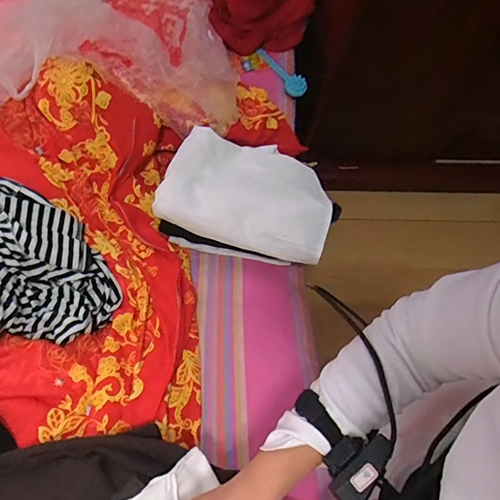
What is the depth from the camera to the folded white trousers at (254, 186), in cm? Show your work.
Edges: (165, 171), (331, 224)
Physical span across the view ≈ 37.6 cm
Span in the image = √((331 - 165)² + (224 - 171)²) = 174 px
Focal length ≈ 410 px
Distance = focal length · physical span / span in the image = 410 · 37.6 / 174 = 88.6 cm
